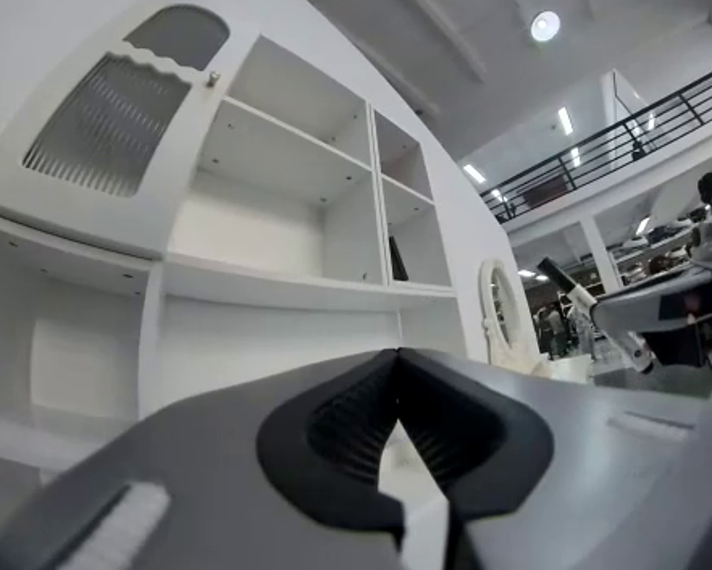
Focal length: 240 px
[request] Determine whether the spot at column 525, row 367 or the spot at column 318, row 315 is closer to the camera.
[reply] spot at column 318, row 315
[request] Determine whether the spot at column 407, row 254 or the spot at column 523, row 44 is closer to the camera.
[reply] spot at column 407, row 254
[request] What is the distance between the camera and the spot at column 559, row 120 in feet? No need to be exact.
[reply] 11
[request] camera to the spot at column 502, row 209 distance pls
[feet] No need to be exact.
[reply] 13
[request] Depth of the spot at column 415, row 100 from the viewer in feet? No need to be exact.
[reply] 14
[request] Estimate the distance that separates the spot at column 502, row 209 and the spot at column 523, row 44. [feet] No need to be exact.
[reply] 11
